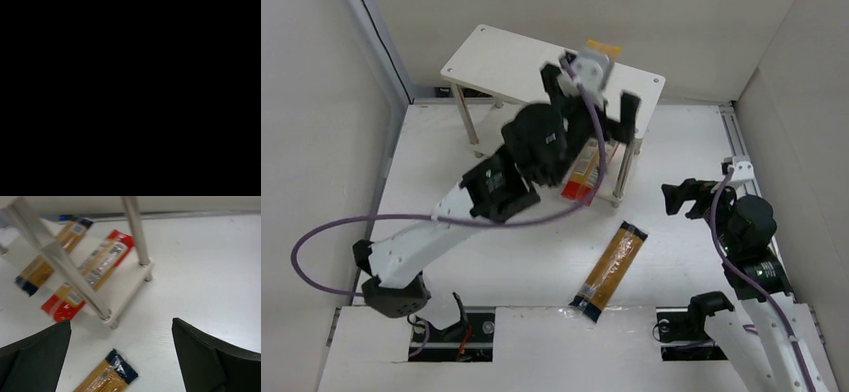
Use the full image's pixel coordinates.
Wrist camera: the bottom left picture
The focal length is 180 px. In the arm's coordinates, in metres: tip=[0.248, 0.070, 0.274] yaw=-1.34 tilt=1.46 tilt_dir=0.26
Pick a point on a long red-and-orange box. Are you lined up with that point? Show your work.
Long red-and-orange box: at (95, 267)
Spot straight below the gripper: (152, 376)
Gap right in the image: about -0.102 m
Gap up in the image: about 0.224 m
Image right, in the arm's axes = (cos(yaw), sin(yaw)) = (cos(-1.34), sin(-1.34)) = (0.229, -0.973)
Image up, in the arm's axes = (-sin(yaw), cos(yaw)) = (0.973, 0.229)
Move = gap right * image right + gap up * image up = -0.102 * (0.229, -0.973) + 0.224 * (0.973, 0.229) = (0.195, 0.151) m
New position = tip + move = (0.248, 0.070) + (0.195, 0.151) = (0.443, 0.221) m
Distance to move = sqrt(0.195^2 + 0.151^2) = 0.247 m
Lined up (within 0.02 m)? 0.247 >= 0.02, so no
